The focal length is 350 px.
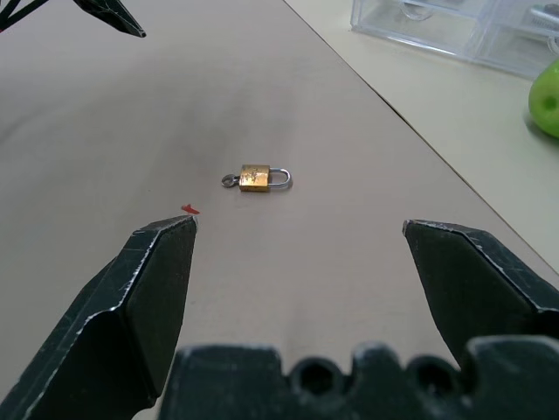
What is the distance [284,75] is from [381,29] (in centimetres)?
15.1

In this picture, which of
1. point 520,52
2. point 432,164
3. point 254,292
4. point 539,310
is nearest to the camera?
point 539,310

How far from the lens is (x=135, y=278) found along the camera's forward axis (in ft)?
0.20

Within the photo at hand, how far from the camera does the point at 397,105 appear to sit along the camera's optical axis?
0.34 meters

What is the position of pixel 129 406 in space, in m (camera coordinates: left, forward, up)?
(0.028, 0.064, -0.037)

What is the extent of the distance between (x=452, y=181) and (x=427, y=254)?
221mm

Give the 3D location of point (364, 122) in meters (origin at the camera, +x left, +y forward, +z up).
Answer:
(-0.083, 0.328, 0.082)

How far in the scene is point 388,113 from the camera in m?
0.34

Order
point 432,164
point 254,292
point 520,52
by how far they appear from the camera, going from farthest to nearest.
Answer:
point 520,52 > point 432,164 > point 254,292

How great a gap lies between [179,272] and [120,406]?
1.27 inches

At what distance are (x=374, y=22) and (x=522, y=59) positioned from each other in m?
0.17

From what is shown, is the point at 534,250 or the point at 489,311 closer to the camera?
the point at 489,311

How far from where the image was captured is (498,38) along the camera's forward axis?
0.37m

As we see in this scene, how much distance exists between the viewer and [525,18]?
35.0 centimetres

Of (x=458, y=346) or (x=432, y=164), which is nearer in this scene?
(x=458, y=346)

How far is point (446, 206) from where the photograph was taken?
26.6cm

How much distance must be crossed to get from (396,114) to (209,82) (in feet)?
0.64

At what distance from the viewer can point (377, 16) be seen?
419mm

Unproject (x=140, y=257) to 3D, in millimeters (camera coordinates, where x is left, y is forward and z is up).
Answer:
(26, 67, -10)

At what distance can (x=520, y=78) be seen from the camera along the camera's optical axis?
38.2 centimetres

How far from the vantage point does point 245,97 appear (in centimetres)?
34.8

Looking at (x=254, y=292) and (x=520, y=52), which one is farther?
(x=520, y=52)
